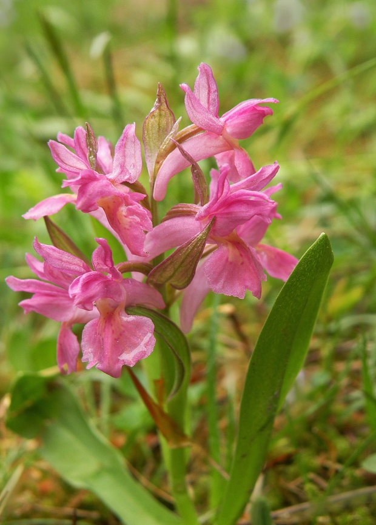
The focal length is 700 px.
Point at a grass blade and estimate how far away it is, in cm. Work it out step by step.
Location: (63, 62)
Edge pixels: (42, 13), (83, 116)
Size in the image = sqrt((83 - 42)^2 + (116 - 13)^2) = 111 px
Actual size ≈ 2.7 cm
Distance = focal length * actual size / size in the image = 700 * 2.7 / 111 = 17.0 cm
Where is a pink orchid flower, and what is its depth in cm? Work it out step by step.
Location: (228, 239)
Edge pixels: (182, 327), (275, 162)
Size in the image = sqrt((275 - 182)^2 + (327 - 162)^2) = 189 px
Actual size ≈ 2.8 cm
Distance = focal length * actual size / size in the image = 700 * 2.8 / 189 = 10.4 cm
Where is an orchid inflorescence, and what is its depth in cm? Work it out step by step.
Location: (144, 238)
Edge pixels: (57, 357), (265, 100)
Size in the image = sqrt((265 - 57)^2 + (357 - 100)^2) = 331 px
Actual size ≈ 4.9 cm
Distance = focal length * actual size / size in the image = 700 * 4.9 / 331 = 10.4 cm
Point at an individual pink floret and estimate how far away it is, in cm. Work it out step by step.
Location: (91, 307)
Edge pixels: (28, 256), (146, 356)
Size in the image = sqrt((146 - 28)^2 + (356 - 256)^2) = 155 px
Actual size ≈ 2.2 cm
Distance = focal length * actual size / size in the image = 700 * 2.2 / 155 = 9.9 cm
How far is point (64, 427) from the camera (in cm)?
14.7
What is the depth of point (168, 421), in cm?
12.2
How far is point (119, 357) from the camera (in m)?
0.100
